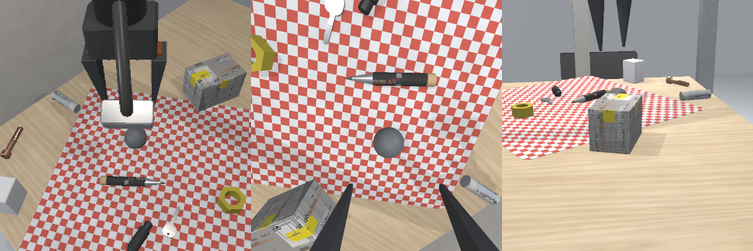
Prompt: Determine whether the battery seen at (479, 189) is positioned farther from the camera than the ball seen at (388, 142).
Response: yep

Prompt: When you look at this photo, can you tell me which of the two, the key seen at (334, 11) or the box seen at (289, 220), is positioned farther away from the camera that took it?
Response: the box

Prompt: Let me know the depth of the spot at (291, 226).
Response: 8.9 in

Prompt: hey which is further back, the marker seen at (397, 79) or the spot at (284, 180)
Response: the spot at (284, 180)

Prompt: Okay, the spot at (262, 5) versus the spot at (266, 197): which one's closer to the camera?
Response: the spot at (262, 5)

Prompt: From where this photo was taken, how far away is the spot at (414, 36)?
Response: 7.6 in

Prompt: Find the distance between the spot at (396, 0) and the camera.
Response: 7.1 in

